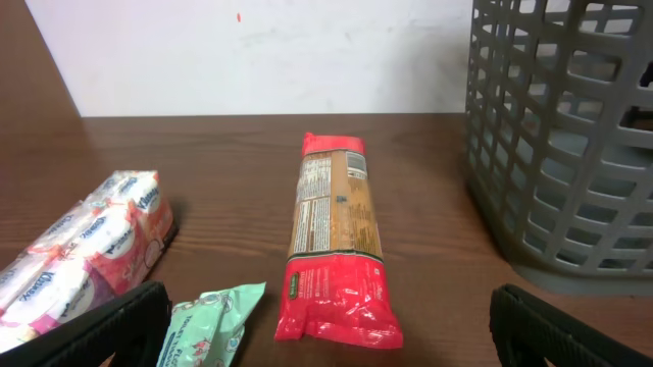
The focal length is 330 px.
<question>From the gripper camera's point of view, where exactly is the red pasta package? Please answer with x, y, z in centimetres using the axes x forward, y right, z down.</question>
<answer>(29.1, 0.6, 5.4)</answer>
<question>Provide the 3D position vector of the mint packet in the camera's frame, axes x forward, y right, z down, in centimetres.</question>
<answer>(21.7, -7.9, 9.1)</answer>
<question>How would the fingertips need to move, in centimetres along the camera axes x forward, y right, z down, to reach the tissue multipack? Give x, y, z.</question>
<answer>(15.7, -18.0, 1.3)</answer>
